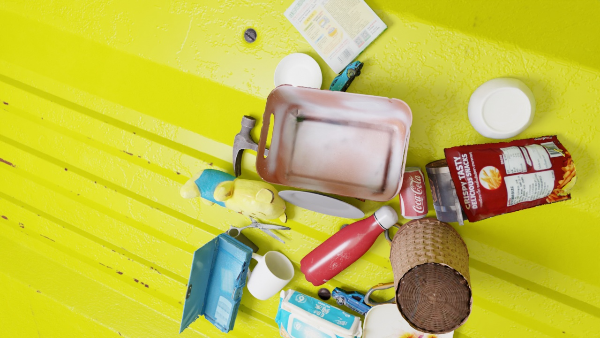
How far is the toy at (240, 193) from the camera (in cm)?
93.0
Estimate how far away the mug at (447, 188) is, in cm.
80.6
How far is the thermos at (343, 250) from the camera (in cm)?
91.0
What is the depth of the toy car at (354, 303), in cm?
94.5
